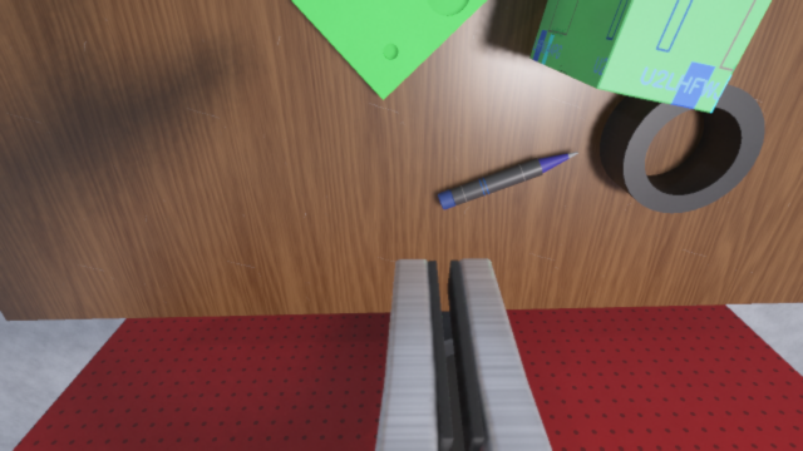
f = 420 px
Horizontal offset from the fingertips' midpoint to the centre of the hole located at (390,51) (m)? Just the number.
0.027
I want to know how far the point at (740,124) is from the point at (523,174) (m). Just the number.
0.169
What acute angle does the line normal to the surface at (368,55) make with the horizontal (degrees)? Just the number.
90
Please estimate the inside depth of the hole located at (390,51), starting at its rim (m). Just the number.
0.005
